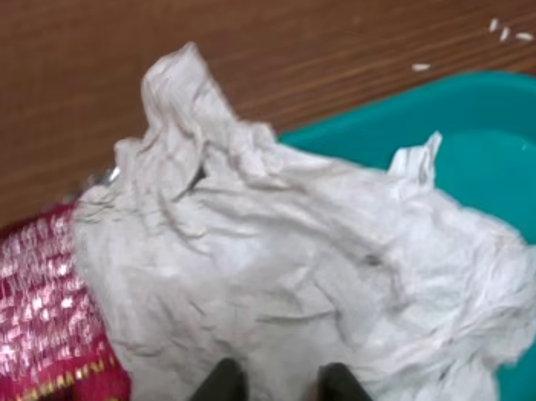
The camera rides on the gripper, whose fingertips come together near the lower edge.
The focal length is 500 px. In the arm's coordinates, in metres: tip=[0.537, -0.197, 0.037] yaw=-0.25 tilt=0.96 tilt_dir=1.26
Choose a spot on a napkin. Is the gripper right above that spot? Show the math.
Napkin: pixel (300, 251)
Where the gripper would land: (278, 388)
Error right in the picture ≈ 0.004 m
Error up in the picture ≈ 0.029 m
Picture right, in the arm's axes = (cos(yaw), sin(yaw)) = (cos(-0.25), sin(-0.25)) = (0.969, -0.247)
Picture up, in the arm's axes = (-sin(yaw), cos(yaw)) = (0.247, 0.969)
Move = error right · picture right + error up · picture up = 0.004 · (0.969, -0.247) + 0.029 · (0.247, 0.969) = (0.011, 0.027) m
Goal = tip + move = (0.537, -0.197) + (0.011, 0.027) = (0.548, -0.170) m
Distance to move = √(0.011² + 0.027²) = 0.029 m
Lined up (within 0.02 m)? 0.029 ≥ 0.02, so no
